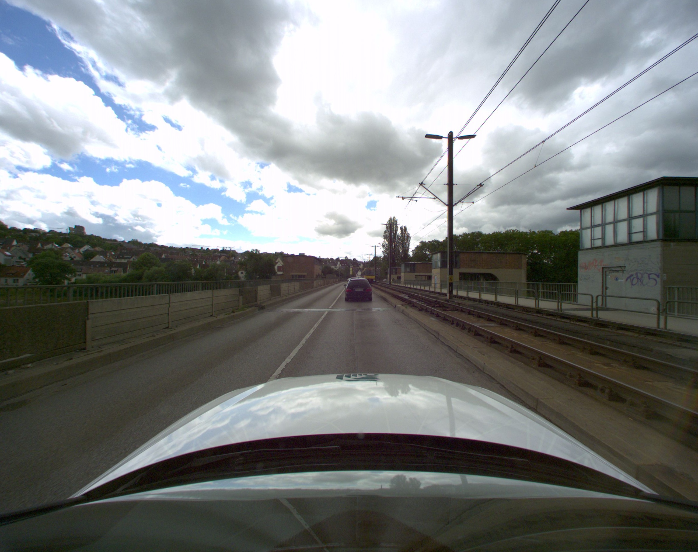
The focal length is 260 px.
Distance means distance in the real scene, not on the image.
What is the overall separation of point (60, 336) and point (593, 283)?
65.0 feet

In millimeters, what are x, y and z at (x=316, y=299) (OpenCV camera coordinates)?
(-2559, 1694, 17670)

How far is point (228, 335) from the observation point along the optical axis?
6.79 m

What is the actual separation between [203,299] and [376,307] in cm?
752

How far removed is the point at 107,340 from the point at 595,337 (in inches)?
398

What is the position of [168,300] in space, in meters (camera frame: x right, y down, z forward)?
(-4.96, 0.70, 6.98)

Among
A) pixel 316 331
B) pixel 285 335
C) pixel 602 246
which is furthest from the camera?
pixel 602 246

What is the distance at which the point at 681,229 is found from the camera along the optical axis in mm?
10694

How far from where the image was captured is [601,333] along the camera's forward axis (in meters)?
5.54

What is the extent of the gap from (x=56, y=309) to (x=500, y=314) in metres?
11.3

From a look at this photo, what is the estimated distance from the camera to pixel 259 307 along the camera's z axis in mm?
12281

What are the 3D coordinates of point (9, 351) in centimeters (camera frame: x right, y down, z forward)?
(-491, 108, 371)

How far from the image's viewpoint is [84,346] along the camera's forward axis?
4.74m

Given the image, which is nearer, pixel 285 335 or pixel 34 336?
pixel 34 336

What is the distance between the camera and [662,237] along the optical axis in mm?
12791

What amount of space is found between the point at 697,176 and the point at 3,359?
2033 centimetres

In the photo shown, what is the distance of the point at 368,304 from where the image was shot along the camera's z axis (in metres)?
14.4

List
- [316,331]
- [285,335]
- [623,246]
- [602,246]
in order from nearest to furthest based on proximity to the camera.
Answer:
[285,335]
[316,331]
[623,246]
[602,246]

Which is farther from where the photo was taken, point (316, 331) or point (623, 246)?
point (623, 246)

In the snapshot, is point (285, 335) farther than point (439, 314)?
No

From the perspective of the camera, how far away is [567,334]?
6.15m

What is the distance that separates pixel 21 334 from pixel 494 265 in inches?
1672

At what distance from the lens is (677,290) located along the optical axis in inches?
403
